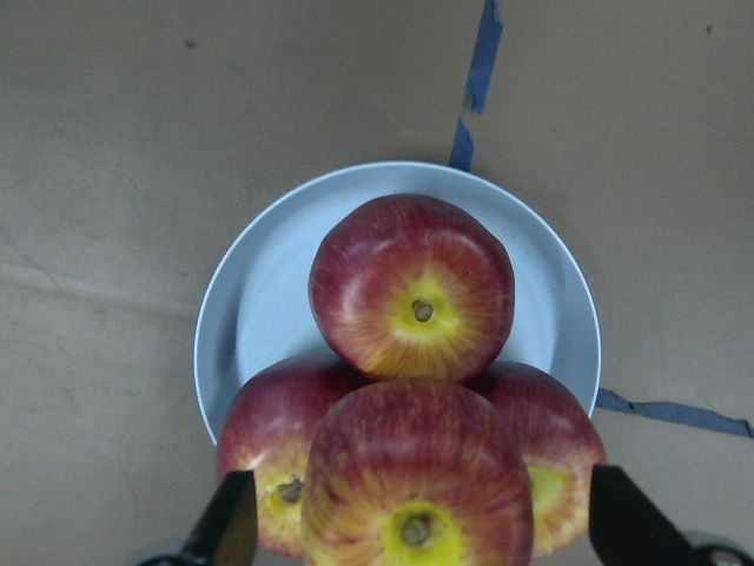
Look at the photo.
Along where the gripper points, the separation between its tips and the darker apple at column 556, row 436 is 0.040 m.
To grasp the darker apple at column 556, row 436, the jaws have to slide right.
